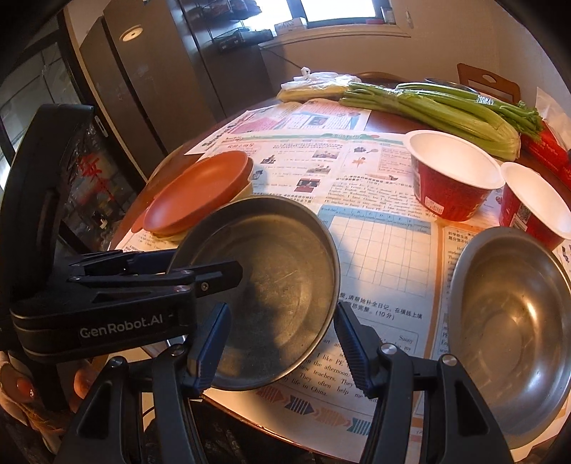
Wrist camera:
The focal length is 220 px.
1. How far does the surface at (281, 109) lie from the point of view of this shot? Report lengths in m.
roughly 0.47 m
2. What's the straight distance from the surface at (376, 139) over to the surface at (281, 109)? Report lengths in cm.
roughly 30 cm
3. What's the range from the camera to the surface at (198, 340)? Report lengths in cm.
roughly 8 cm
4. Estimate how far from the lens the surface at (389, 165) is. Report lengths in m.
roughly 0.23 m
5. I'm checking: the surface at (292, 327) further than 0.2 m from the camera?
no
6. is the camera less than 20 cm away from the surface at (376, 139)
no
